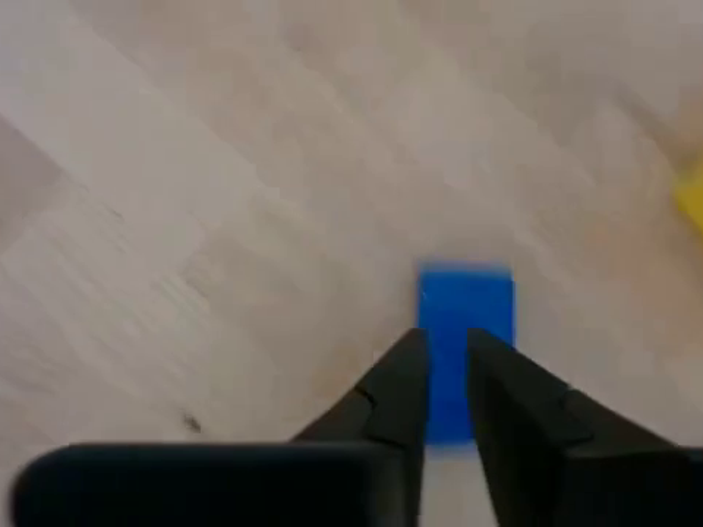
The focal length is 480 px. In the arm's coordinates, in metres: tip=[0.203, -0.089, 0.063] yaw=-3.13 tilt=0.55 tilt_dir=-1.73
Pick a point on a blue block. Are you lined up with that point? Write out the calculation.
Blue block: at (466, 292)
Going straight down, the gripper lands at: (407, 353)
Offset right in the picture: about 0.020 m
Offset up in the picture: about 0.021 m
Picture right, in the arm's axes = (cos(yaw), sin(yaw)) = (cos(-3.13), sin(-3.13)) = (-1.000, -0.012)
Picture up, in the arm's axes = (-sin(yaw), cos(yaw)) = (0.012, -1.000)
Move = offset right * picture right + offset up * picture up = 0.020 * (-1.000, -0.012) + 0.021 * (0.012, -1.000) = (-0.020, -0.021) m
Goal = tip + move = (0.203, -0.089) + (-0.020, -0.021) = (0.183, -0.110) m
Distance to move = sqrt((-0.020)^2 + (-0.021)^2) = 0.029 m
Lined up (within 0.02 m)? 0.029 >= 0.02, so no
